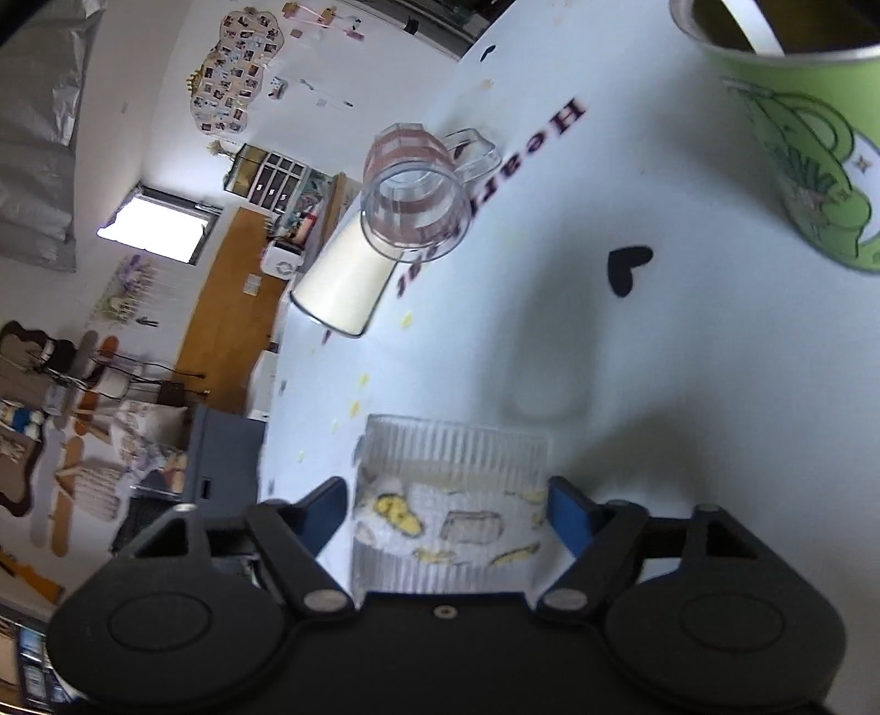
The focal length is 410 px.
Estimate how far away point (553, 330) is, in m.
0.181
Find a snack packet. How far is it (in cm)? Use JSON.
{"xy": [451, 495], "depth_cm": 11.0}
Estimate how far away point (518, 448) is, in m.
0.118
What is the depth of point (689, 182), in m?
0.131
